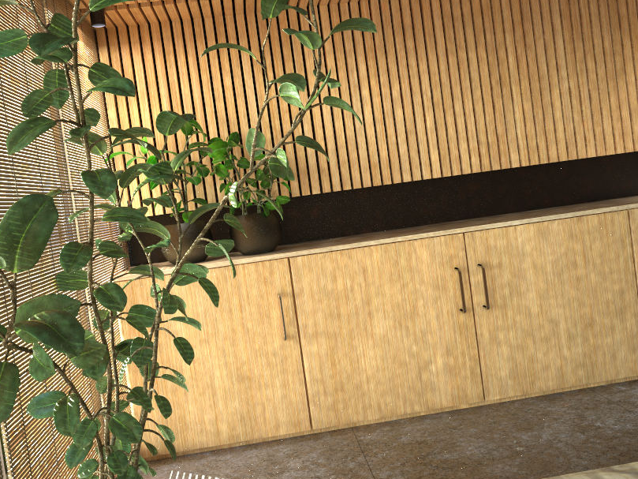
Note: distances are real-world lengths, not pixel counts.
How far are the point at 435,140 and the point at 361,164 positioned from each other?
62cm

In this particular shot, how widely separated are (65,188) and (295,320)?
5.88 feet

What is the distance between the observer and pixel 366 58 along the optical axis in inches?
213

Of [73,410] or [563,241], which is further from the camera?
[563,241]

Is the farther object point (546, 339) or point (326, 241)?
point (326, 241)

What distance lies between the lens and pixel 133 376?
15.5 ft

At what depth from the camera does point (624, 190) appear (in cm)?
583

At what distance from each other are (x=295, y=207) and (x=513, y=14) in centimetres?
230

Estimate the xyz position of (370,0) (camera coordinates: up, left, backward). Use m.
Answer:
(1.85, -0.40, -5.34)

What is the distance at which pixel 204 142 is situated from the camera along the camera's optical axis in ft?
17.3

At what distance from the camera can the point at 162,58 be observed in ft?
17.1

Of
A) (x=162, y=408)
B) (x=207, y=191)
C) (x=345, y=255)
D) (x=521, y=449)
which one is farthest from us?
(x=207, y=191)

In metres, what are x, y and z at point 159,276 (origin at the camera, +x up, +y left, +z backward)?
(-0.20, 0.84, -3.71)

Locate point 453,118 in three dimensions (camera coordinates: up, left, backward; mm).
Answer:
(946, -1051, -5449)

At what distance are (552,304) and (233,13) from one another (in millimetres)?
3258

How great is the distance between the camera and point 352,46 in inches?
210

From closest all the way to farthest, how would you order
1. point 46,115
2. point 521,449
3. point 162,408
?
point 162,408 < point 46,115 < point 521,449

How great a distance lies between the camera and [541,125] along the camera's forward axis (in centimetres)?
552

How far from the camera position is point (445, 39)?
543 centimetres

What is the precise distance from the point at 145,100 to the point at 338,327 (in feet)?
7.26

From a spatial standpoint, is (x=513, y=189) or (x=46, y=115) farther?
(x=513, y=189)

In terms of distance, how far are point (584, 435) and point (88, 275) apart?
3124 millimetres

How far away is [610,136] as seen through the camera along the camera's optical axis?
18.3 feet
